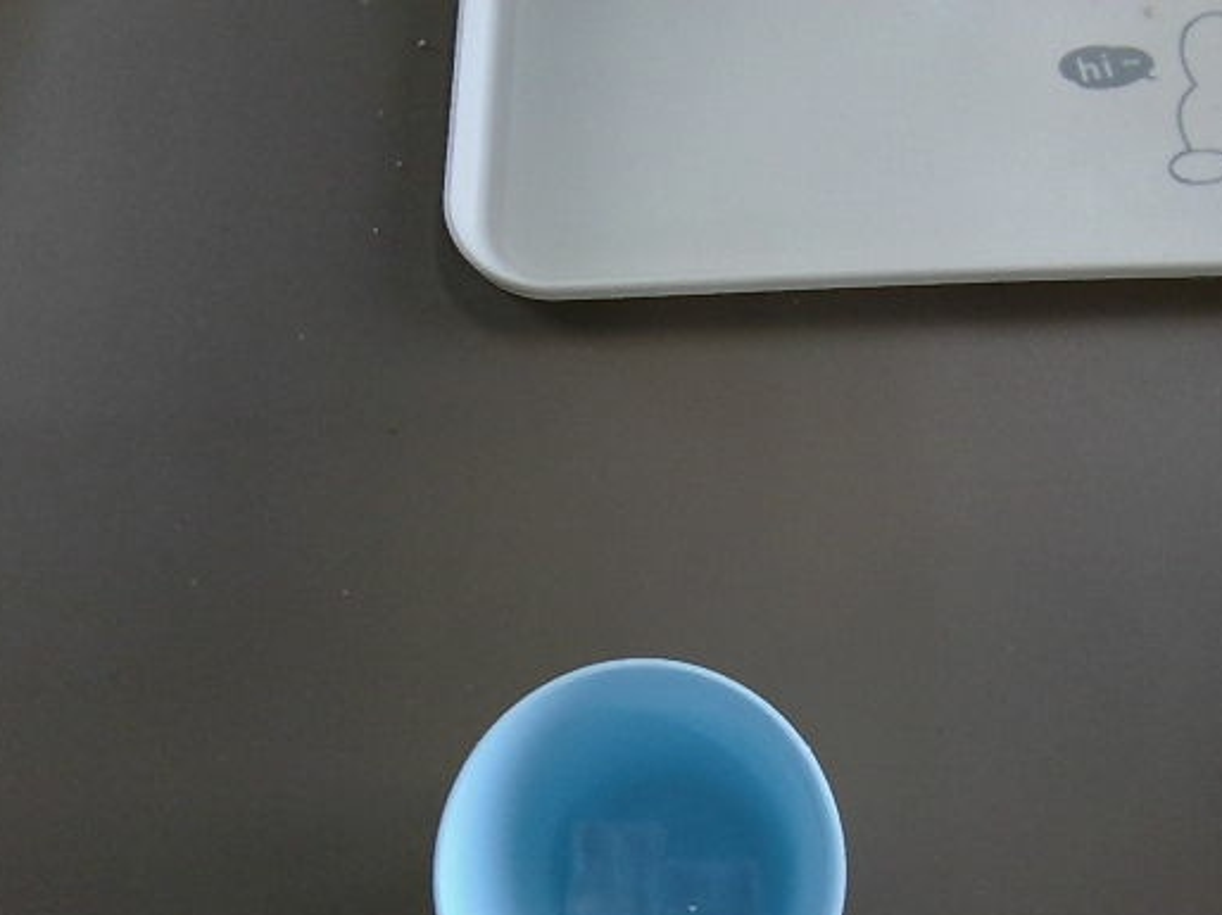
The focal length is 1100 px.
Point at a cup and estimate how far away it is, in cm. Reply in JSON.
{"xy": [645, 866], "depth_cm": 27.5}
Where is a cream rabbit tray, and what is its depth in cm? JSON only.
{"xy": [650, 143], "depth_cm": 34.5}
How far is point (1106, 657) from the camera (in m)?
0.290
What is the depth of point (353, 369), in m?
0.331
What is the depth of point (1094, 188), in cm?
32.9
